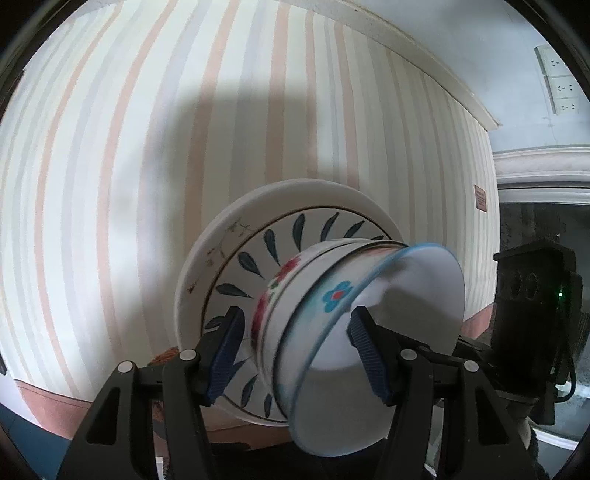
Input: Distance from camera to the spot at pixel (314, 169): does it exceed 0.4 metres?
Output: No.
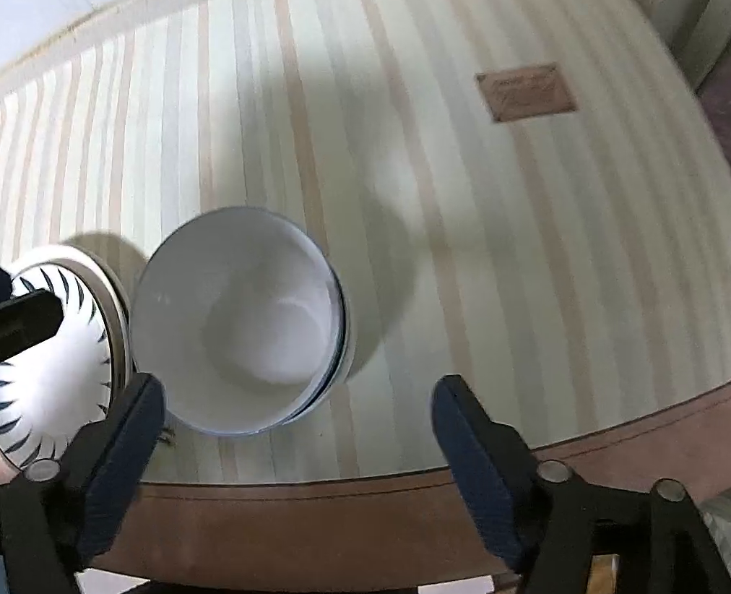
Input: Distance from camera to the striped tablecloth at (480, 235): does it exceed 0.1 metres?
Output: Yes.
